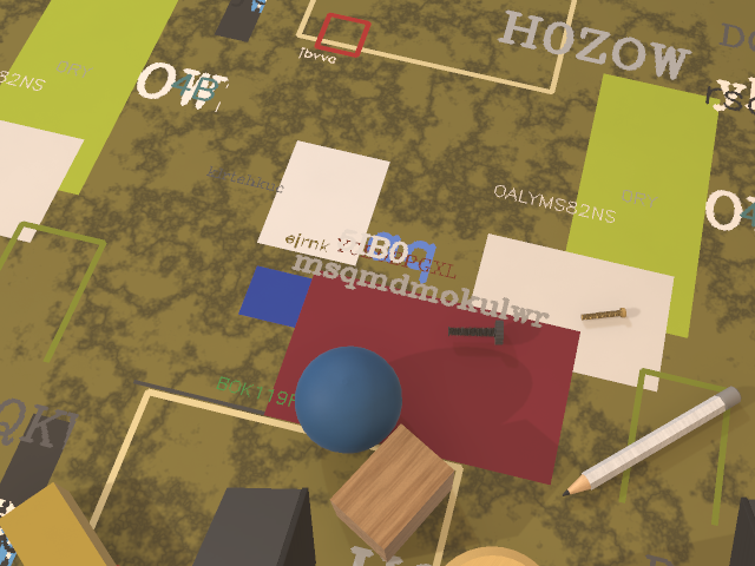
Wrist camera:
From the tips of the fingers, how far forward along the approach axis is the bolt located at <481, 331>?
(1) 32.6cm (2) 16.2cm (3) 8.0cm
1
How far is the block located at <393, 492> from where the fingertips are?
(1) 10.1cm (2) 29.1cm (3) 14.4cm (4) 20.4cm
2
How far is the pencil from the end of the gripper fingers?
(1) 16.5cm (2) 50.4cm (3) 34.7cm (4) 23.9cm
3
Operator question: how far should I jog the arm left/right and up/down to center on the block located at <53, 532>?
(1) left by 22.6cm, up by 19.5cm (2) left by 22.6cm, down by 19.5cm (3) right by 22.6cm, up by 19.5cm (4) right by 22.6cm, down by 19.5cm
2
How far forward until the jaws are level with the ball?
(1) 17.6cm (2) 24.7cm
2
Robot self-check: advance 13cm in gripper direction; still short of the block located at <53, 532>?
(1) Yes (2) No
1
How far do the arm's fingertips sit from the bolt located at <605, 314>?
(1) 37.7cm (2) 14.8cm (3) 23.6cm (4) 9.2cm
1
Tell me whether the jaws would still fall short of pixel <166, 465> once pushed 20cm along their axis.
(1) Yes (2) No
1
